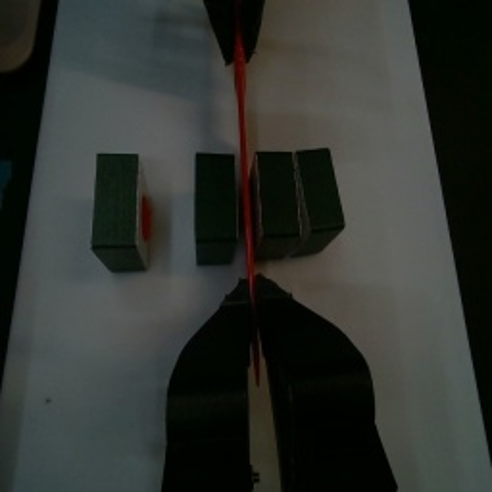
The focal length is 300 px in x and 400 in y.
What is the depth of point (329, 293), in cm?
17.2
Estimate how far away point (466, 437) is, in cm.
16.1
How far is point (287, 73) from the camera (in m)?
0.207
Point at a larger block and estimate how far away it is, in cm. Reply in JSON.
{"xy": [122, 202], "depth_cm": 13.4}
